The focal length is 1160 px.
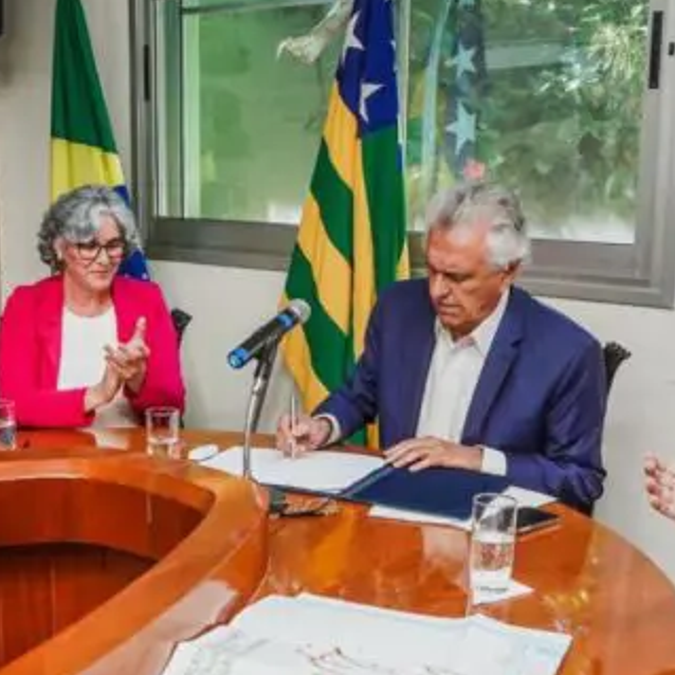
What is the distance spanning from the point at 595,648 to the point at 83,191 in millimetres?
1974

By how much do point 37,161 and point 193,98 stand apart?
0.74 meters

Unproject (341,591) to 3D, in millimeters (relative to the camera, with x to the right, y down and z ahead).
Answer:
(6, 346, 1560)

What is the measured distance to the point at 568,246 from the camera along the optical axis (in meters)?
3.23

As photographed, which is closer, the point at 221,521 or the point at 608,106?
the point at 221,521

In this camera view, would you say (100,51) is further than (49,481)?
Yes

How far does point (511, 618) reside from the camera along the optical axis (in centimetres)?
148

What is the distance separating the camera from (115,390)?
2.60 metres

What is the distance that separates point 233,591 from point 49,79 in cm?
335

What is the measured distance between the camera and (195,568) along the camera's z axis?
4.64 feet

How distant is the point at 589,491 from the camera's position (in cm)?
235

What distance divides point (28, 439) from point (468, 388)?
3.16 ft

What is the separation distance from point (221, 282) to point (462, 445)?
176cm

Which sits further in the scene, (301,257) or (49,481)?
(301,257)

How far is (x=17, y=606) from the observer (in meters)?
1.99

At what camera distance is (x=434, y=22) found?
3.47 m

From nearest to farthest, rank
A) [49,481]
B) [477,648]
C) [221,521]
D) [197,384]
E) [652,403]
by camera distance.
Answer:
[477,648], [221,521], [49,481], [652,403], [197,384]

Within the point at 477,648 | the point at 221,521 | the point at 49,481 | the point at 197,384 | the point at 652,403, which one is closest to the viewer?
the point at 477,648

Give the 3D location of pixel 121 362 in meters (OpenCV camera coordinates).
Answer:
(-0.47, 0.06, 2.55)

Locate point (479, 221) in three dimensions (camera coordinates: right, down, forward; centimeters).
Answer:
(30, -24, 245)

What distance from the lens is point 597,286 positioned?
3126mm

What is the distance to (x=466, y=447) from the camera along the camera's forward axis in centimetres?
229

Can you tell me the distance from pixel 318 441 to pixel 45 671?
1335 mm
